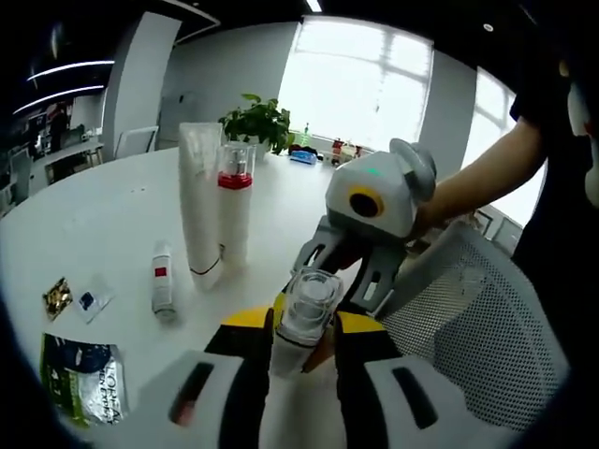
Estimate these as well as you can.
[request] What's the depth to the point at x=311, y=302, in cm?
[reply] The point at x=311, y=302 has a depth from the camera of 10.2 cm.
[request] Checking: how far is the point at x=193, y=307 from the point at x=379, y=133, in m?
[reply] The straight-line distance between the point at x=193, y=307 and the point at x=379, y=133 is 2.422 m.
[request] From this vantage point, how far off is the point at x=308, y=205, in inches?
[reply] The range from the camera to the point at x=308, y=205 is 21.3 in.
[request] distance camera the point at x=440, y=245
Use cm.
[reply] The point at x=440, y=245 lies at roughly 22.0 cm from the camera.
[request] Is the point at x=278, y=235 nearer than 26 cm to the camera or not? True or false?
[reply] False
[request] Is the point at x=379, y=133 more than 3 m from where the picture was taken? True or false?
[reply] False
